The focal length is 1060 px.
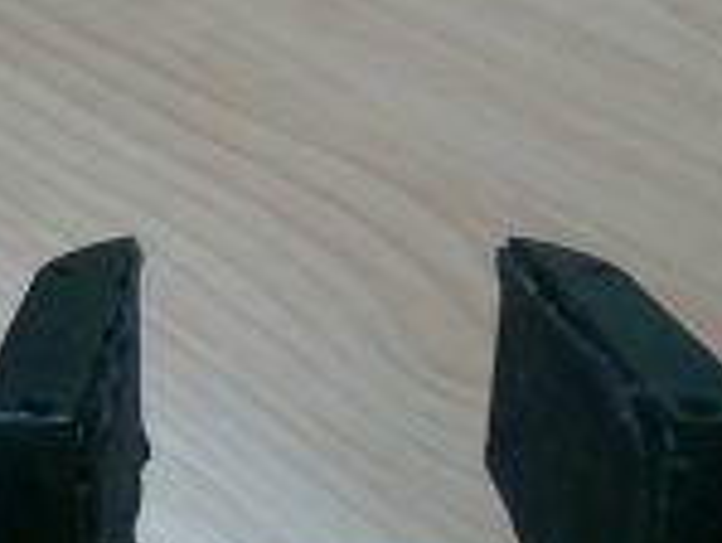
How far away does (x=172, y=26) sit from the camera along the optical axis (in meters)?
0.288

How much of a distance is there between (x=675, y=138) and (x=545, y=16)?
0.053m

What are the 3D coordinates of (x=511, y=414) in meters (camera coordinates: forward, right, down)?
(0.097, 0.013, 0.013)

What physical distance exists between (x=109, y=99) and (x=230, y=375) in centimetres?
9.3

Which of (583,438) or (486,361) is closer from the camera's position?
(583,438)

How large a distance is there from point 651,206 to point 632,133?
2.3cm

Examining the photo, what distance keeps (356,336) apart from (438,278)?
23 mm

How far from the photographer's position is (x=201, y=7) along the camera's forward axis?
0.293 metres

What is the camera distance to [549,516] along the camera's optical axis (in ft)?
0.295

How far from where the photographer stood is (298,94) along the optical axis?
269 millimetres

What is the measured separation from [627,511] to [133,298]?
0.044 meters

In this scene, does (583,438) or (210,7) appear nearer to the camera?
(583,438)

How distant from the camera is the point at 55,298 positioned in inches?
3.47

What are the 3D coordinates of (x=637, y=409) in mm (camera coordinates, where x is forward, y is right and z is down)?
(76, 19, 10)

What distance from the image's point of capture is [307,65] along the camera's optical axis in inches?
10.89

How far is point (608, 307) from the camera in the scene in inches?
3.48

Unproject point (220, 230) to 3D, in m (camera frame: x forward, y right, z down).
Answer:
(0.241, -0.033, -0.010)

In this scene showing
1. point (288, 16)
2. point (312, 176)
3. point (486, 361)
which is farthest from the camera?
point (288, 16)

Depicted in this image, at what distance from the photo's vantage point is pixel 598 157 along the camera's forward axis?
25.5 cm

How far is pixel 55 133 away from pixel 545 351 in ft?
0.656

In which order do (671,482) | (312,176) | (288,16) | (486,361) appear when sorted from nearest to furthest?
(671,482) → (486,361) → (312,176) → (288,16)

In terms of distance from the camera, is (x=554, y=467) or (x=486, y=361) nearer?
(x=554, y=467)

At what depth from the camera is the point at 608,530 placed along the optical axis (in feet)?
0.262
